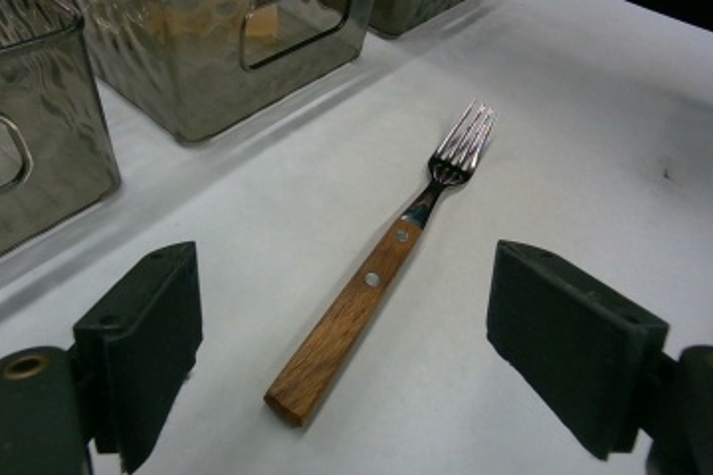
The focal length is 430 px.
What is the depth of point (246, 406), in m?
0.15
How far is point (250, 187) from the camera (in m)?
0.21
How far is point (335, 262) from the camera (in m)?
0.19
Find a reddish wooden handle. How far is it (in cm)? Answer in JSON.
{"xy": [294, 394], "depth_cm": 14.3}
